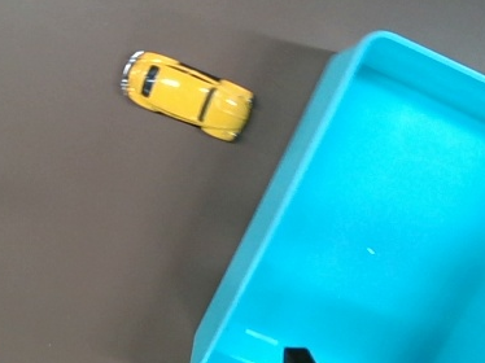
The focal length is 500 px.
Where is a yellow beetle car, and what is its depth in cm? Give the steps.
Location: (157, 82)
Endpoints: (125, 69), (247, 119)
Size in pixels = √((247 - 125)² + (119 - 69)²) = 132 px
Real size ≈ 11.3 cm
Distance = focal length × real size / size in pixels = 500 × 11.3 / 132 = 42.8 cm
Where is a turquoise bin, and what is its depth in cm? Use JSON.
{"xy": [410, 250], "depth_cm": 46.2}
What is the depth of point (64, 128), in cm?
45.3
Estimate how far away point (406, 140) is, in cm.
44.2
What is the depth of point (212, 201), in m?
0.462
